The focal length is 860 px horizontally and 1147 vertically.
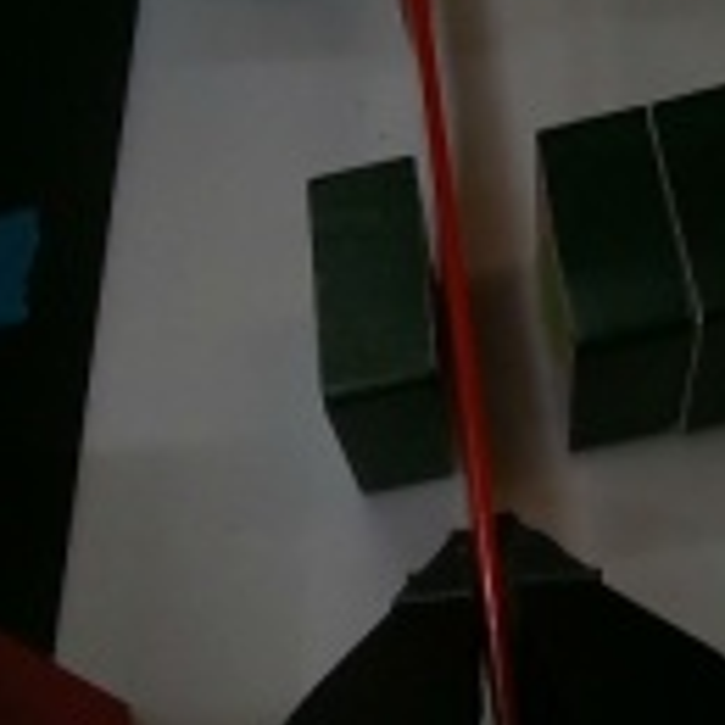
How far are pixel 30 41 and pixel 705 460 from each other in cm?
16.5

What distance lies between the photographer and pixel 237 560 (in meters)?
0.160

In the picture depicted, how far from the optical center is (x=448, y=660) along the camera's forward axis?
9.4cm

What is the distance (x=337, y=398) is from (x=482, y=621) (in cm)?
3.6

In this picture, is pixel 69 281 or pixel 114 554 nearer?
pixel 114 554

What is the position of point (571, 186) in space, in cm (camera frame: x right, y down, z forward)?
(3.3, -2.1, 13.4)

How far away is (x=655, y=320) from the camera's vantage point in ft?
0.409

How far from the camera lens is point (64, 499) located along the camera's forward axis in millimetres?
171

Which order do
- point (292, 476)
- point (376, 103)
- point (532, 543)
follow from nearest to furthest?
point (532, 543), point (292, 476), point (376, 103)

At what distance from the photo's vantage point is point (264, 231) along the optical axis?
18.1 centimetres

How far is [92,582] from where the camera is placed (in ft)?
0.539

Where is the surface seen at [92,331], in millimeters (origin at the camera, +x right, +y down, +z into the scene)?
(-54, -4, 182)

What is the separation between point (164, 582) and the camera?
0.161m

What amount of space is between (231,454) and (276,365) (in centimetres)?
1.6

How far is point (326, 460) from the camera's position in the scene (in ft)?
0.534

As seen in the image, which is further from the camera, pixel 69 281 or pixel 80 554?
pixel 69 281

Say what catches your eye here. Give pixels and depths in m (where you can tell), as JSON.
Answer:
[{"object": "white cutting board", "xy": [203, 370], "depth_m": 0.174}, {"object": "thin red knife", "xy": [426, 92]}]

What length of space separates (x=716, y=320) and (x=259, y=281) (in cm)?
9.1
